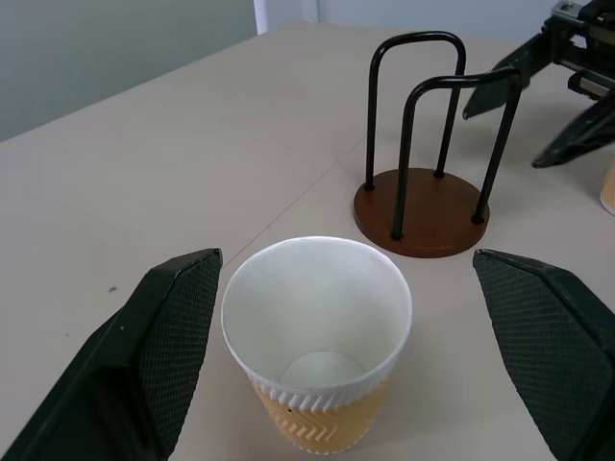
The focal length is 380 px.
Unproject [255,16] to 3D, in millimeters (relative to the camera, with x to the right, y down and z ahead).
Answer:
(-125, -513, 890)

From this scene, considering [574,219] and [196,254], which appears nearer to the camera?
[196,254]

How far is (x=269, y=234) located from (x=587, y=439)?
0.261m

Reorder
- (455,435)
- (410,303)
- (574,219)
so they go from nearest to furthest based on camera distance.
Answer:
1. (410,303)
2. (455,435)
3. (574,219)

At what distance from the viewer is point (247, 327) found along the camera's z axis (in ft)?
0.548

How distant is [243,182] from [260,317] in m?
0.215

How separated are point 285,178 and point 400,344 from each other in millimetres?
256

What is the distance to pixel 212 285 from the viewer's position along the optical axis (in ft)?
0.320

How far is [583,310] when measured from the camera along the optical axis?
0.066 m

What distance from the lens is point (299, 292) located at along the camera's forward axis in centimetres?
18.5

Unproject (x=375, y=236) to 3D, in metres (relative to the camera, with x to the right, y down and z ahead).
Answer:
(0.051, 0.003, 0.288)

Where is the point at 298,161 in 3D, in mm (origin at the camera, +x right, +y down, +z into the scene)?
(-10, -72, 388)

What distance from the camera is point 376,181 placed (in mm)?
337

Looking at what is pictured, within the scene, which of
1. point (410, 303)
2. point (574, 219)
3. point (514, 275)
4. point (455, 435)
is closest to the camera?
point (514, 275)

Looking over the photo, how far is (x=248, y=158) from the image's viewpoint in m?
0.401

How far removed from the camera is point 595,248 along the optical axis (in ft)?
0.868

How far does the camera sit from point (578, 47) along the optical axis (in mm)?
244

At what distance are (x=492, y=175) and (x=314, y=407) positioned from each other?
0.204 meters

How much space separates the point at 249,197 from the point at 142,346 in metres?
0.295

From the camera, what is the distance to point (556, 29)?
0.804 ft

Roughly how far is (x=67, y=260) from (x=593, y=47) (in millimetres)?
406

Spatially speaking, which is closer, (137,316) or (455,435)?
(137,316)

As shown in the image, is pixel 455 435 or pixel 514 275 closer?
pixel 514 275
